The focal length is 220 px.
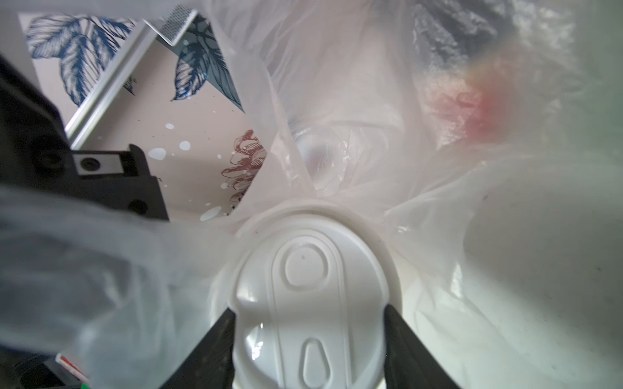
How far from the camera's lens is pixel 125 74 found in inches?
16.11

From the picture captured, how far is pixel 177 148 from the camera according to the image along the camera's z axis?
0.535 m

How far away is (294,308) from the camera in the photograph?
0.287ft

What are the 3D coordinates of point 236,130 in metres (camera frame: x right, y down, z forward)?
(-0.196, -0.154, 0.587)

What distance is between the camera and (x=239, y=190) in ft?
2.172

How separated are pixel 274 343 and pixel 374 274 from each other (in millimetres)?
47

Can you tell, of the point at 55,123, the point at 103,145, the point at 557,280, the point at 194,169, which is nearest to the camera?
the point at 55,123

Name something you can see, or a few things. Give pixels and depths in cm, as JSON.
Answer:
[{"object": "white-lidded cup", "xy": [310, 286], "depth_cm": 8.9}]

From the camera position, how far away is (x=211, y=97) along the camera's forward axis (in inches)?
20.72

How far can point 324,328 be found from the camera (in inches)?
3.41

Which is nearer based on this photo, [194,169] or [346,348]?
[346,348]

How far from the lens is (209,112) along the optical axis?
53.7 centimetres

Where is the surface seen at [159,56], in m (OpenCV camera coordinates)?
(-0.309, -0.259, 0.448)

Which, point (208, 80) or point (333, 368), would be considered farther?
point (208, 80)

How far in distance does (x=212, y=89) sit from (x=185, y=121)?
3.71 inches

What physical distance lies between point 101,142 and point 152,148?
0.087 metres

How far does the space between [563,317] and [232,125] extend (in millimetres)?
637

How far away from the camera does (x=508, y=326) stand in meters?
0.221
